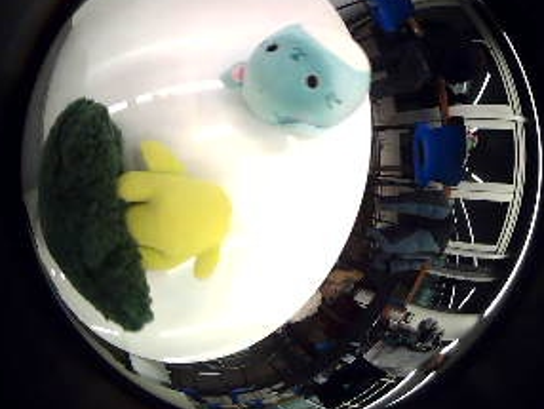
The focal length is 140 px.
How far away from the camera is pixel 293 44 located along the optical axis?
5.4 centimetres

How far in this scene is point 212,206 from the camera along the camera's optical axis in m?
0.098

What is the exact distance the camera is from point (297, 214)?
184mm

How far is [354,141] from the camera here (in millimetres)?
212

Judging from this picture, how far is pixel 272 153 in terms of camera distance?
14.6cm

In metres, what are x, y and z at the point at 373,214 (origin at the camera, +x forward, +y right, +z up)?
(1.724, 1.414, -0.206)

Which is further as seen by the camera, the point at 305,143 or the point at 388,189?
the point at 388,189

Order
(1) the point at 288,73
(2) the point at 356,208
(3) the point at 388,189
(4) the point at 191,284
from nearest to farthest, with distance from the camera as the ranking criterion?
(1) the point at 288,73 < (4) the point at 191,284 < (2) the point at 356,208 < (3) the point at 388,189

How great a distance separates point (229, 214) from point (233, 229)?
1.70 inches

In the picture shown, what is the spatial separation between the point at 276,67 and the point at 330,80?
0.125ft

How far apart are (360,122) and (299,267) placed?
282 mm

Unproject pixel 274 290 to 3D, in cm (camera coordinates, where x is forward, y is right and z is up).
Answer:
(20.1, 0.3, -12.9)

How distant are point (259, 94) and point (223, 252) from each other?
15.2 centimetres

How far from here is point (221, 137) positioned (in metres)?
0.117

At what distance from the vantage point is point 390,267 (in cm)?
92.6

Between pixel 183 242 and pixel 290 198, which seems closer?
pixel 183 242

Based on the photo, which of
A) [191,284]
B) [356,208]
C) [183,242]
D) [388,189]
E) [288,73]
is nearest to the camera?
[288,73]

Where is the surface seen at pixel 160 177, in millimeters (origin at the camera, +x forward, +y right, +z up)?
(80, -76, 14)

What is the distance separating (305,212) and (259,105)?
144 mm

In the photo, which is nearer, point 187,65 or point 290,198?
point 187,65

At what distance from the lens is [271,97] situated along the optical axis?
7.5 cm

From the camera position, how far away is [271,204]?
6.35 inches

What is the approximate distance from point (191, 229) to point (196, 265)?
36mm
